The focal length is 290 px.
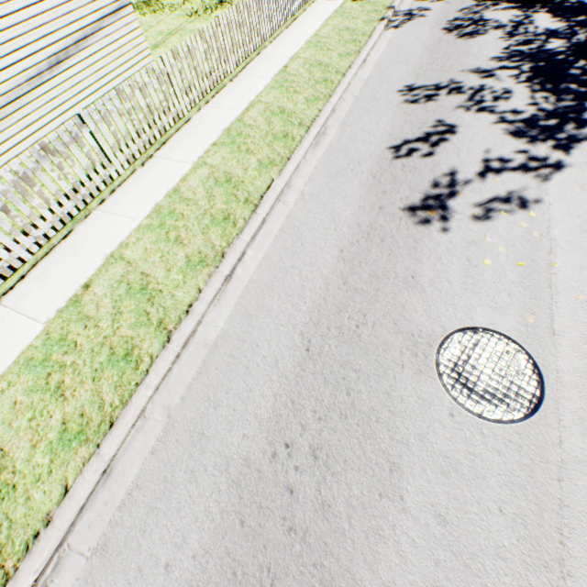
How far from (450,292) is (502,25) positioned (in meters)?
10.2

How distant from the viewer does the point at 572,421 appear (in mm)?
3086

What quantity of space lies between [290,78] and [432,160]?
16.0 feet

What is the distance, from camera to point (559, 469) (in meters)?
2.88

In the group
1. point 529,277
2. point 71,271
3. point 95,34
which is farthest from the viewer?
point 95,34

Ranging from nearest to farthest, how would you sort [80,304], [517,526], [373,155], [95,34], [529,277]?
1. [517,526]
2. [529,277]
3. [80,304]
4. [373,155]
5. [95,34]

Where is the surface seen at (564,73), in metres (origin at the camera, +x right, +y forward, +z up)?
(6.39, 6.92, 5.18)

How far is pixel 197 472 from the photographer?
3176mm

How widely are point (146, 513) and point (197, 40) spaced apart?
9521 millimetres

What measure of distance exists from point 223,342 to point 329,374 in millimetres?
1490

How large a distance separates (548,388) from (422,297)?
166cm

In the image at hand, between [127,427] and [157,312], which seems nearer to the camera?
[127,427]

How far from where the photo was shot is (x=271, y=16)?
31.9 feet

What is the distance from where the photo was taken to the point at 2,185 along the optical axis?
14.9 feet

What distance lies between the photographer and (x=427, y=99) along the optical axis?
690 cm

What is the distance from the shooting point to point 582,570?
2490mm

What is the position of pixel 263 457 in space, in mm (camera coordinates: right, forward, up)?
(-324, 3191, -1780)

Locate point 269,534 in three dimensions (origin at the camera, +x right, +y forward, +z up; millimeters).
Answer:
(-234, 2828, -2320)

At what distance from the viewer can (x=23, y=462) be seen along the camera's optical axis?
10.8ft

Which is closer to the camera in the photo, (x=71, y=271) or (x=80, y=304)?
(x=80, y=304)

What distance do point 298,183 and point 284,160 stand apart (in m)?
0.70

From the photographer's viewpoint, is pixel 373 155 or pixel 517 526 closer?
pixel 517 526

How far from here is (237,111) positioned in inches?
287
